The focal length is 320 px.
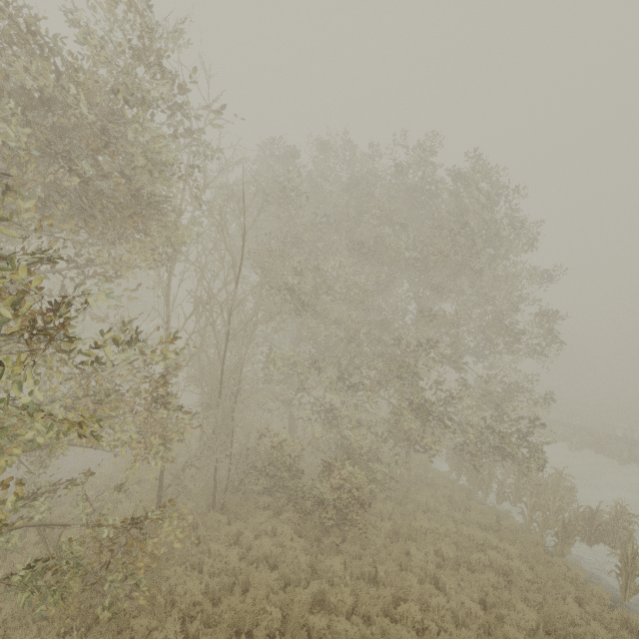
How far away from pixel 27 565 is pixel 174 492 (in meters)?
3.73

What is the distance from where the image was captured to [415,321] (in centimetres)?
1576

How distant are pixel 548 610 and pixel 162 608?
939 cm

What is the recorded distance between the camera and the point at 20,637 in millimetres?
6152

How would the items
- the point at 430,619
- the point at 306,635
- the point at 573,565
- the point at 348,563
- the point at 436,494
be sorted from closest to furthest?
the point at 306,635, the point at 430,619, the point at 348,563, the point at 573,565, the point at 436,494

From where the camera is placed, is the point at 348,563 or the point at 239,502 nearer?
the point at 348,563

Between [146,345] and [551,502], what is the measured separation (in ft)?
53.9

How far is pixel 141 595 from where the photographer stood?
7.44 metres

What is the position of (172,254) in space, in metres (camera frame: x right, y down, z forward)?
(-4.02, -1.78, 8.71)

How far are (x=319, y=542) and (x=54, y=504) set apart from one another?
899 centimetres

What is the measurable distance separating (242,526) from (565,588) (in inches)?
378

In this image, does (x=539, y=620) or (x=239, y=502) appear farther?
(x=239, y=502)

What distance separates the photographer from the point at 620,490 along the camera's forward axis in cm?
1870

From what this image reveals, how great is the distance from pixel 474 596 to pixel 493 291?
37.5 feet

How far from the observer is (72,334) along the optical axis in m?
6.11

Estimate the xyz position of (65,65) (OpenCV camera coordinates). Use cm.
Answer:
(-374, -374, 470)

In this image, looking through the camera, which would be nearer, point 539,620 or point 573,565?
point 539,620

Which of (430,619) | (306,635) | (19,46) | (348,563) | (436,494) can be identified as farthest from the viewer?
(436,494)

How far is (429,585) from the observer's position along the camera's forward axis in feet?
28.6

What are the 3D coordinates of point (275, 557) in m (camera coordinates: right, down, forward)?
(-1.28, 6.84, 9.17)

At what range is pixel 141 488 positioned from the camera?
11.9 meters

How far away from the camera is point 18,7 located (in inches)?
184

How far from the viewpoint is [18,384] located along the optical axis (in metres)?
2.79
